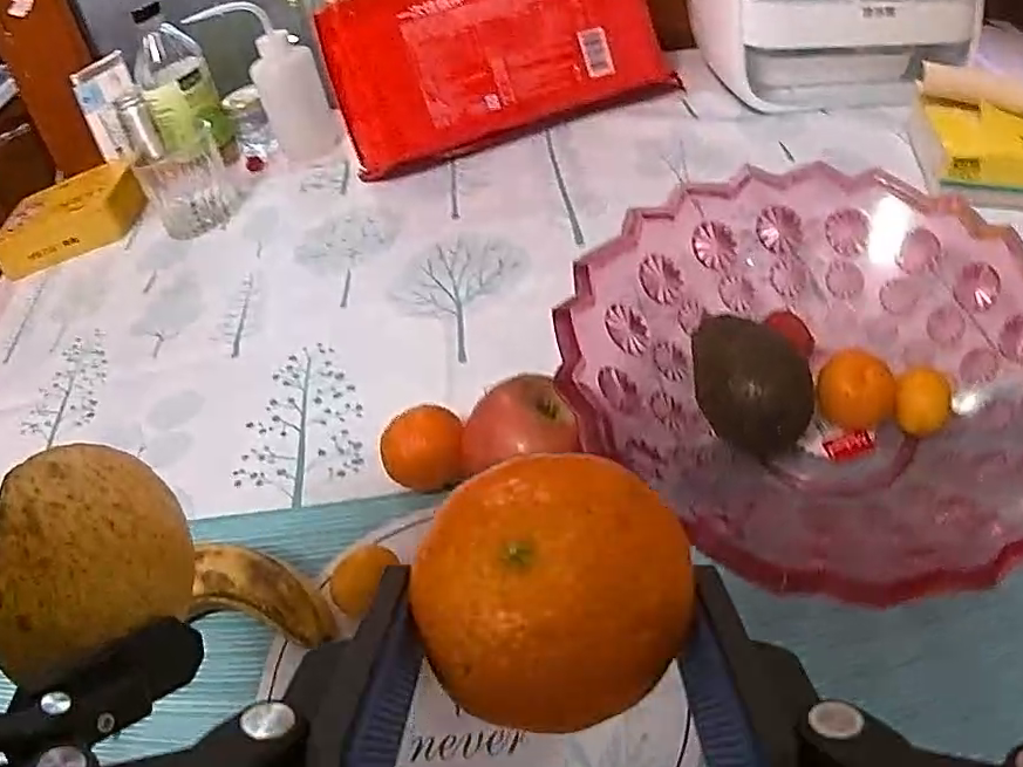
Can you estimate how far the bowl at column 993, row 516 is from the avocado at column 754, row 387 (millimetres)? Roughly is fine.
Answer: about 125 mm
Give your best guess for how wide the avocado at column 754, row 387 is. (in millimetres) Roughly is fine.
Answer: about 56 mm
